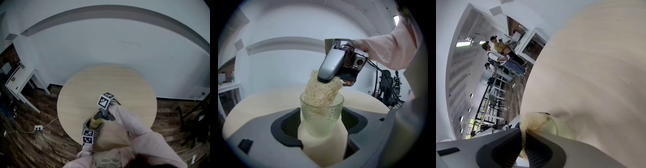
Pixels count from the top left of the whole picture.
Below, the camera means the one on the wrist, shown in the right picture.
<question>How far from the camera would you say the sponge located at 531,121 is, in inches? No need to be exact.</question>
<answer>4 in.</answer>
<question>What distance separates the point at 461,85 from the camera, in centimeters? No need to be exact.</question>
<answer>270 cm.</answer>
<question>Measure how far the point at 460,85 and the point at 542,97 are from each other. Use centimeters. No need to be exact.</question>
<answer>505 cm.</answer>
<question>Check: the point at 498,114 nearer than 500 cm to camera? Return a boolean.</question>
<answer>True</answer>
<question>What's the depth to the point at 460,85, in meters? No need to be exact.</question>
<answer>2.54 m.</answer>
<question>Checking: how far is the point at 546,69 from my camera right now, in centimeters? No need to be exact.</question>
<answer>34 cm.</answer>
